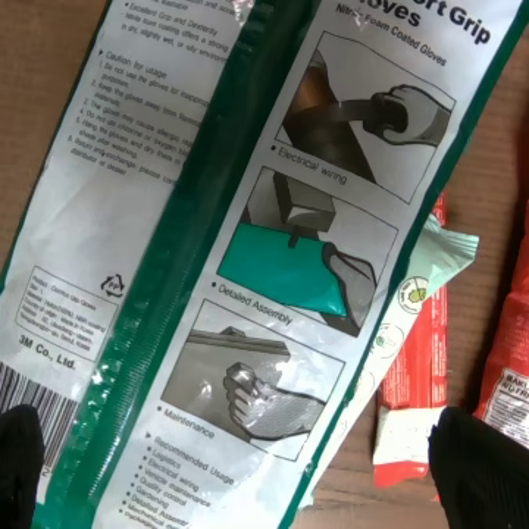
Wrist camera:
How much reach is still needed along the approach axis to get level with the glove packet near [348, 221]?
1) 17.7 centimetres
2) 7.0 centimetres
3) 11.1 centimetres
2
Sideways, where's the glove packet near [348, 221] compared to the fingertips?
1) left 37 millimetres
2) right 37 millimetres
2
